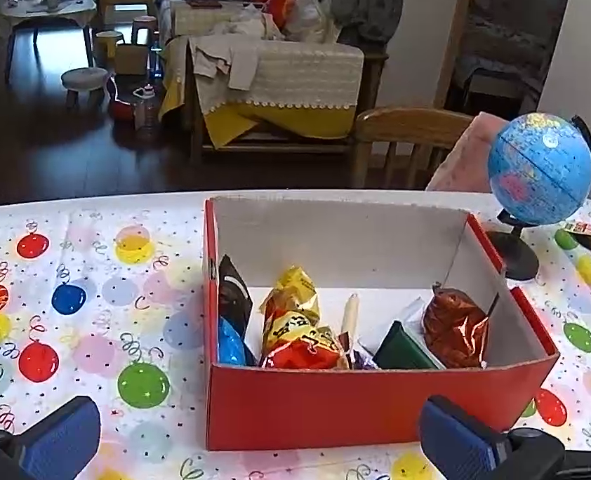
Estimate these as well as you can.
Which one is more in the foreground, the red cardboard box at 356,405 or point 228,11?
The red cardboard box at 356,405, by the look of it.
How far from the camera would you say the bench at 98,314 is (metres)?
Depth: 0.492 m.
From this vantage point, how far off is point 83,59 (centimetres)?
That's 332.8 cm.
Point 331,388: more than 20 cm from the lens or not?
Yes.
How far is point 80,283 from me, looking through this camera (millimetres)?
Looks like 523 mm.
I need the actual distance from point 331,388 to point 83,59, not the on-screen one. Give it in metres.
Looks like 3.610 m.
